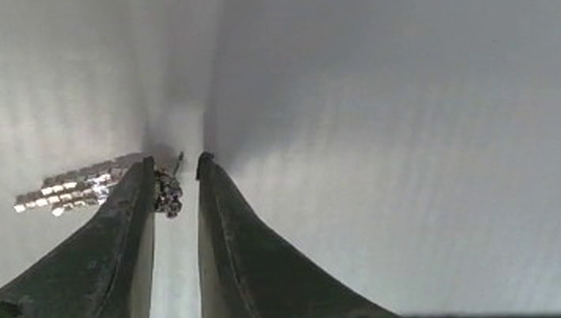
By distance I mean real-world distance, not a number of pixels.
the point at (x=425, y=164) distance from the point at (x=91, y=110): 7 centimetres
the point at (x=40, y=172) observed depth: 15 centimetres
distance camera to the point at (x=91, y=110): 14 centimetres
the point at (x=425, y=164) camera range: 15 centimetres
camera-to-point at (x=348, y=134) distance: 15 centimetres
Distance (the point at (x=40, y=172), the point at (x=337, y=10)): 8 centimetres
